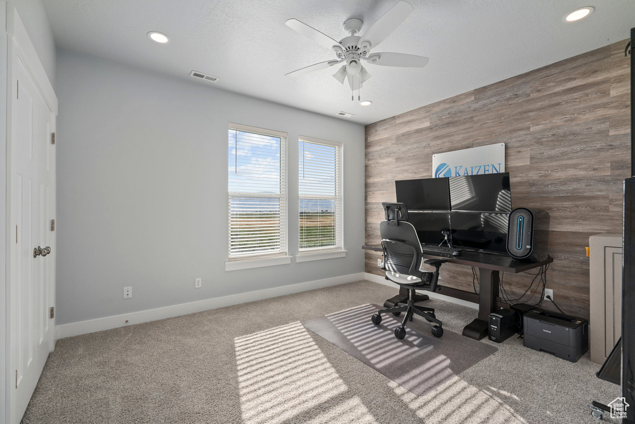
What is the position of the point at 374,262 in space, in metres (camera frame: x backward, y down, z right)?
(-5.11, 0.86, 0.98)

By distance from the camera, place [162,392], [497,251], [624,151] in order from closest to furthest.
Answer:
[162,392] < [624,151] < [497,251]

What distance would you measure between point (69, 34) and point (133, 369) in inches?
112

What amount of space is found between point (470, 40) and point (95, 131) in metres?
3.64

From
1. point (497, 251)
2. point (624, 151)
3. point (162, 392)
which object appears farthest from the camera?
point (497, 251)

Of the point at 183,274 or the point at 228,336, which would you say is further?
the point at 183,274

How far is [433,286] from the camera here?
299cm

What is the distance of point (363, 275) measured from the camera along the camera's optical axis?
5.25m

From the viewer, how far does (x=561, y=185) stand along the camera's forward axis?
3021 millimetres

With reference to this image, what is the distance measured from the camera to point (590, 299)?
241cm

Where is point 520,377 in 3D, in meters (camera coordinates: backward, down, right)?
(-2.18, 1.21, 1.48)

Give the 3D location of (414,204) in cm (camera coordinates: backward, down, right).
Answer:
(-412, -10, 133)

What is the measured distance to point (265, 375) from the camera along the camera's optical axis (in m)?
2.23

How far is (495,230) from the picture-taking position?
10.8 ft

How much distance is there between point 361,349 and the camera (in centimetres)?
264

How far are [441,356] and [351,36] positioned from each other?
267 cm

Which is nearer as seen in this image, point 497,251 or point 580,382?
point 580,382

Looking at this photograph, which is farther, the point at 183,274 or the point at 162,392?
the point at 183,274

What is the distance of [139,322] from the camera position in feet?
10.5

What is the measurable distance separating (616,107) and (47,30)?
486 centimetres

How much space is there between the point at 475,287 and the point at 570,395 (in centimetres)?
182

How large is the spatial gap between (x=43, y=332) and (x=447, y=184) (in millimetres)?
4162

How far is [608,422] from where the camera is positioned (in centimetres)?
169
